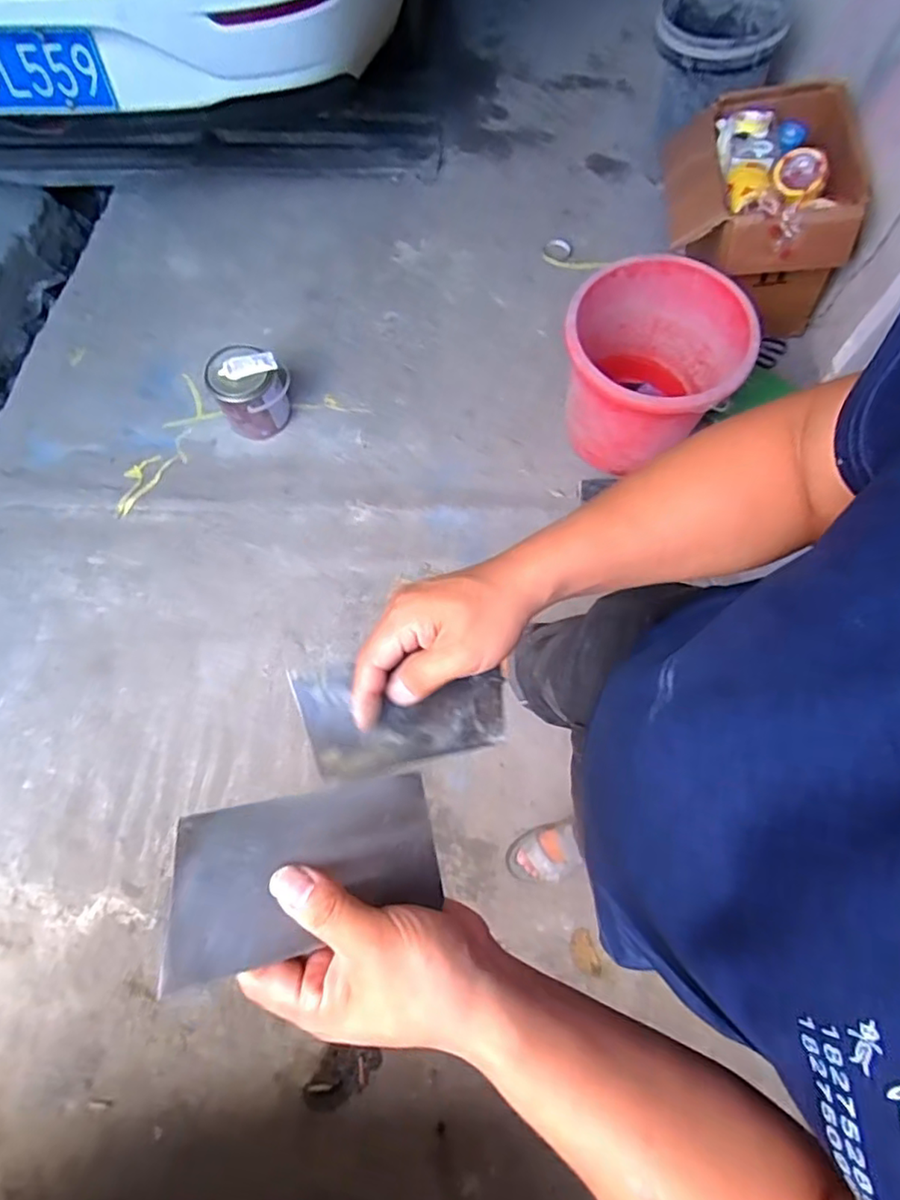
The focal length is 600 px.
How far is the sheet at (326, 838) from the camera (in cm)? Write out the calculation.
Endpoints: (168, 910), (436, 854)
True size: about 14.1 cm
Apparent size = sqrt((436 - 168)^2 + (910 - 854)^2) = 274 px
Depth = focal length * true size / apparent size = 600 * 14.1 / 274 = 30.9 cm
